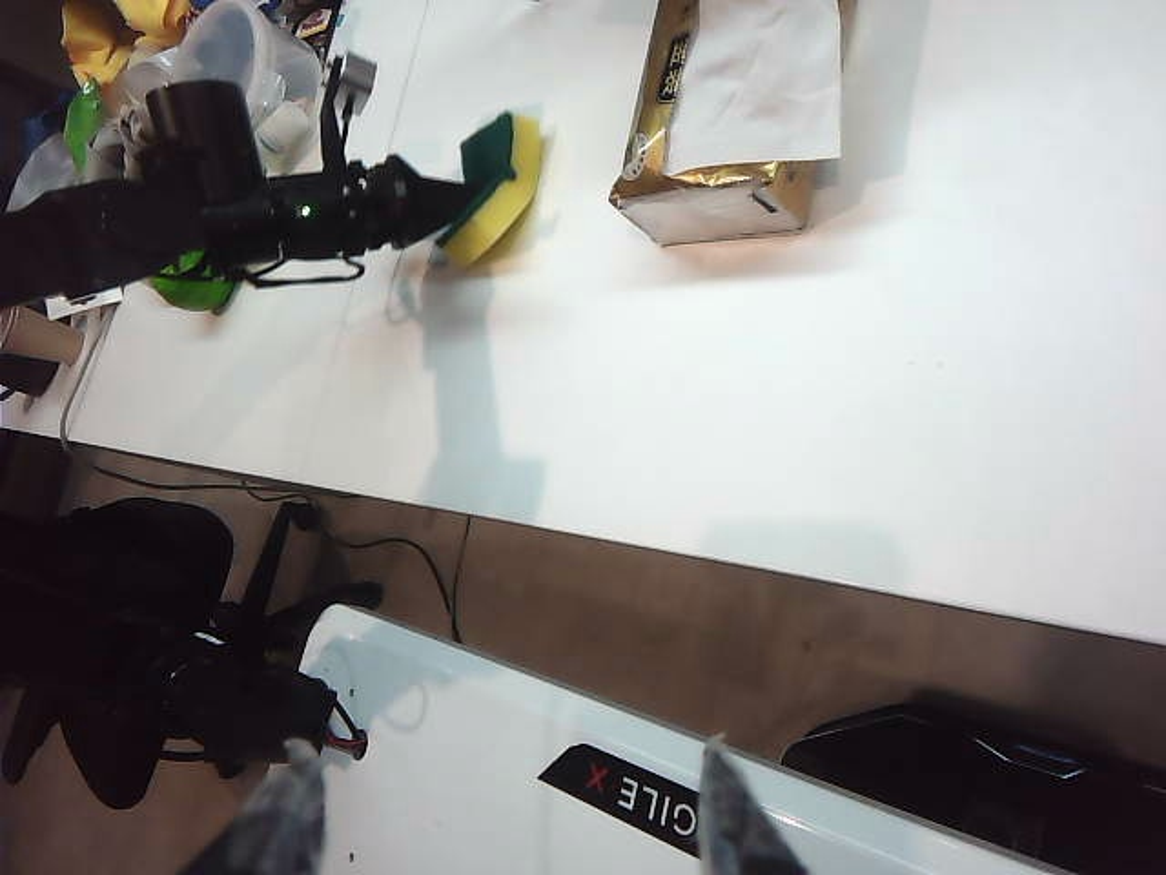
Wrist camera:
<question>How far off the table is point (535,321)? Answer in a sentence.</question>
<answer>It's 0.0cm up.</answer>
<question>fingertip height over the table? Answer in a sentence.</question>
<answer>The drop is 28.0cm.</answer>
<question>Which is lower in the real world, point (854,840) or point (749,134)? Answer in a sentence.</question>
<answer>It's point (854,840).</answer>
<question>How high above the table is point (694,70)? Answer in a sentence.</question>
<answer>It's 6.4cm up.</answer>
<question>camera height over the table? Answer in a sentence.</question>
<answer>It's 35.2cm up.</answer>
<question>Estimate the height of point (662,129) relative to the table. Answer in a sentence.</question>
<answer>Its height is 6.5cm.</answer>
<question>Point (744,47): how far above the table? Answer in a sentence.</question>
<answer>It's 6.2cm up.</answer>
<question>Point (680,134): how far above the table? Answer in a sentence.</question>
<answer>Its height is 6.3cm.</answer>
